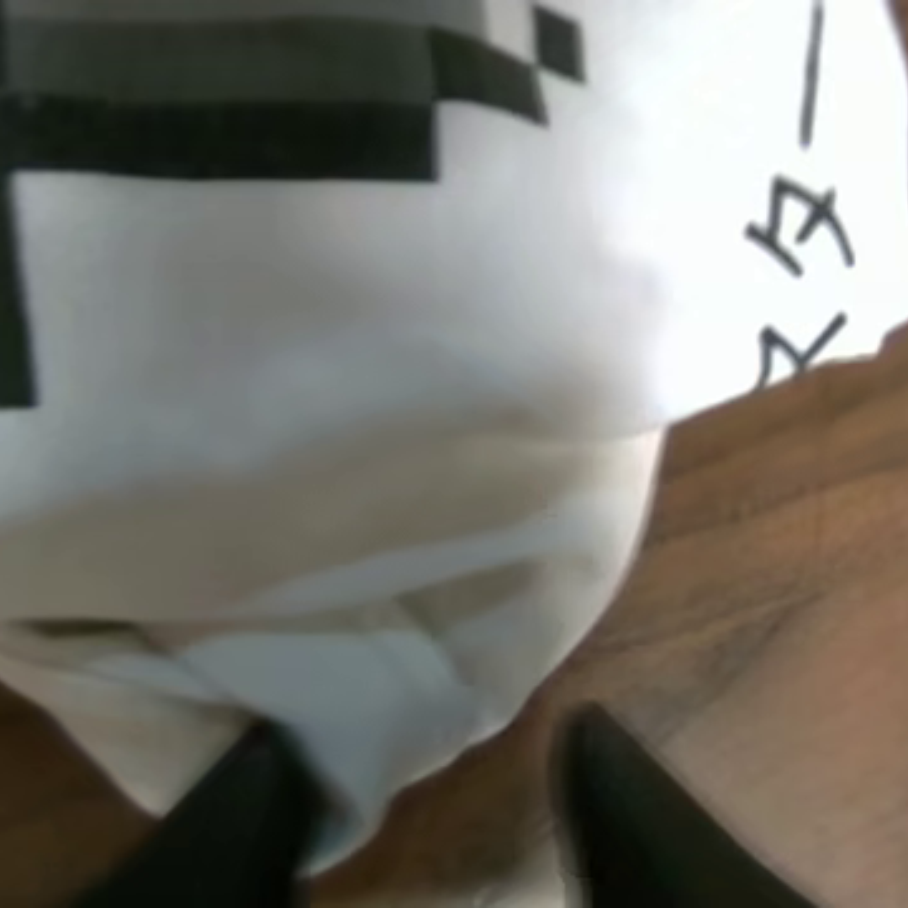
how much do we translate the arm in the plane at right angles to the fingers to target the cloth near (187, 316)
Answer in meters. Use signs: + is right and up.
[-0.019, +0.053]
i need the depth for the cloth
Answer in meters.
0.065
